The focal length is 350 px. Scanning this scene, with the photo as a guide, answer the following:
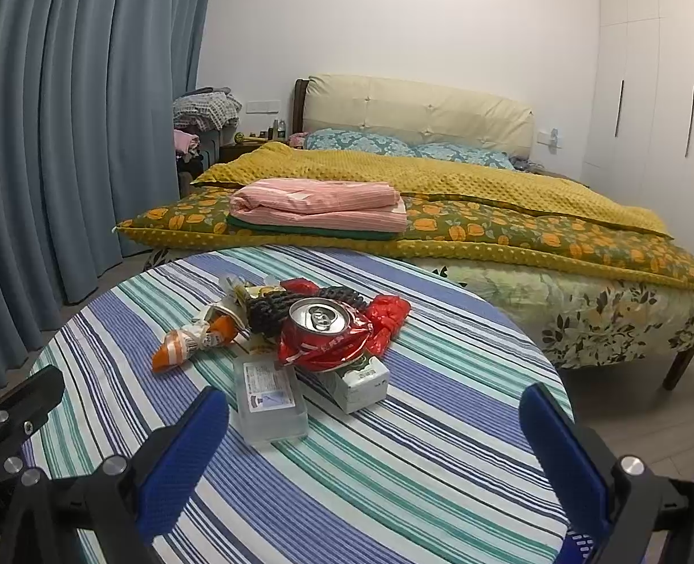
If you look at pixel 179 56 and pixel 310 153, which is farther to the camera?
pixel 179 56

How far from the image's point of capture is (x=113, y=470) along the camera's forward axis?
0.06 meters

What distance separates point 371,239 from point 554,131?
101.92 inches

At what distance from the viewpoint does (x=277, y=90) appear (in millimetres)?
2332

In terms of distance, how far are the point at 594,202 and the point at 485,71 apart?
164.6cm

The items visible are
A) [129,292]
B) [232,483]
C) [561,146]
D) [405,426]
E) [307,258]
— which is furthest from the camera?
[561,146]

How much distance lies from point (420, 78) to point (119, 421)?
2654 millimetres

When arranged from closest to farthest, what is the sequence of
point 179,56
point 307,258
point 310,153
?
point 307,258, point 310,153, point 179,56

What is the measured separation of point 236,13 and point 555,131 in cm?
271.1

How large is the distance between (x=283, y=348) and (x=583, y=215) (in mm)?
1213

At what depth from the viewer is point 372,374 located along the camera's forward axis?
1.038ft

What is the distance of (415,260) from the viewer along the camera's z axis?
0.69 metres

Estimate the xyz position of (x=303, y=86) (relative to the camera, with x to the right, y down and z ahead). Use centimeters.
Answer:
(-33.7, -141.5, 224.8)

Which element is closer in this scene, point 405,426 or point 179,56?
point 405,426

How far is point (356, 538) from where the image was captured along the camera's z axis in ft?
0.68

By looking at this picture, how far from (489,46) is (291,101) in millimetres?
1571

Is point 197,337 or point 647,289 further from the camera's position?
point 647,289

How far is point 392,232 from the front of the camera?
679mm

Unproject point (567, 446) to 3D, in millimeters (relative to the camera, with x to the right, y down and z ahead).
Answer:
(57, 43, 71)

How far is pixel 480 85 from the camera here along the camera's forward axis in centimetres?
221.2

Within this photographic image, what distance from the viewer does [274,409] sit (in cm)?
27.8

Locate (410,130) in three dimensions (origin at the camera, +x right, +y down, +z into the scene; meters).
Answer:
(0.422, -1.039, 2.210)

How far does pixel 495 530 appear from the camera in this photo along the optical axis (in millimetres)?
205
